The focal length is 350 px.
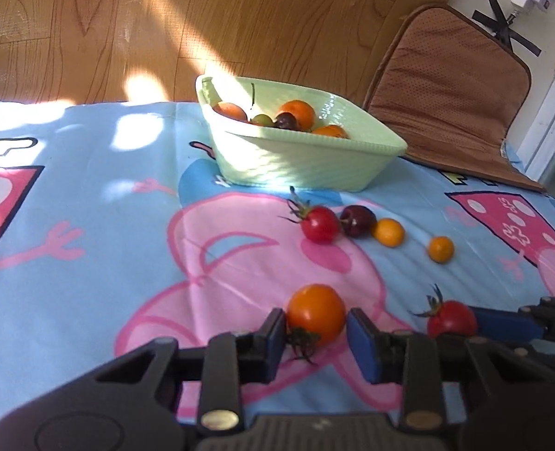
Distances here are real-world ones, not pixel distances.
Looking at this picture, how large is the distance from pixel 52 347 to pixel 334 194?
0.232m

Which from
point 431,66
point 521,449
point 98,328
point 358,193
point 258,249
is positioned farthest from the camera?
point 431,66

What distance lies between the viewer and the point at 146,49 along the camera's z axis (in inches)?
14.40

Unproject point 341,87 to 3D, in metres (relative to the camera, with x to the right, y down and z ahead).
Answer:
(0.091, -0.205, 0.478)

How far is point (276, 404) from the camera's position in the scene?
13.2 centimetres

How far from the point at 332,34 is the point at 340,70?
5.8cm

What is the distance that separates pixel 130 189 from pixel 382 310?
0.184m

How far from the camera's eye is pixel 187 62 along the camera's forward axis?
1.294 feet

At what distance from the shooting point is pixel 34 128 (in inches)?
10.60

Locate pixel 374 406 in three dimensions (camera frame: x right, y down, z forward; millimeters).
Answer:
(43, 83, 139)

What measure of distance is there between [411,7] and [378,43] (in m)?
0.078

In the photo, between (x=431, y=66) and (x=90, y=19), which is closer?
(x=90, y=19)

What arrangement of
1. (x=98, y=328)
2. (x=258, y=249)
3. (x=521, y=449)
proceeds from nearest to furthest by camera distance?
(x=521, y=449) < (x=98, y=328) < (x=258, y=249)

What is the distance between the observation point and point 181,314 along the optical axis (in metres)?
0.159

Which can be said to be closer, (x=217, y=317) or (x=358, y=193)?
(x=217, y=317)

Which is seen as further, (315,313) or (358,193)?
(358,193)

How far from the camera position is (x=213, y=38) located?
383mm

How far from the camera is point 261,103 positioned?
370mm

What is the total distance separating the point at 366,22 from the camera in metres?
0.412

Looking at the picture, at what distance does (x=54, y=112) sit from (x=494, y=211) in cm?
51.6

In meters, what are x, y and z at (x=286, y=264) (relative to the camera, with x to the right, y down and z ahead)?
(0.005, 0.023, 0.204)

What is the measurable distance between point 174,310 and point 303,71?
39.3 cm

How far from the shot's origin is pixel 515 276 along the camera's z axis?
9.98 inches
